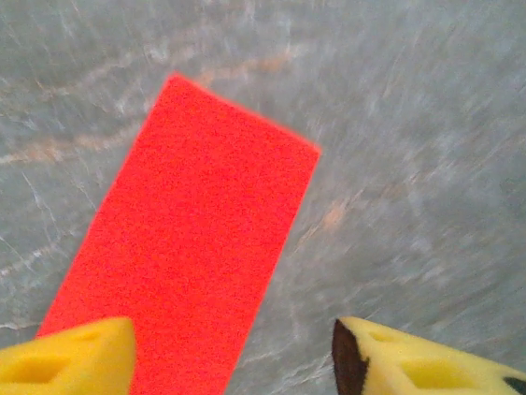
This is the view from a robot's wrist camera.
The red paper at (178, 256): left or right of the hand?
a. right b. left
b
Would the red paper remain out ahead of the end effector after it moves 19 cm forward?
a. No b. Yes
a
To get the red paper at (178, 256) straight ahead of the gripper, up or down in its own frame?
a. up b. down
b
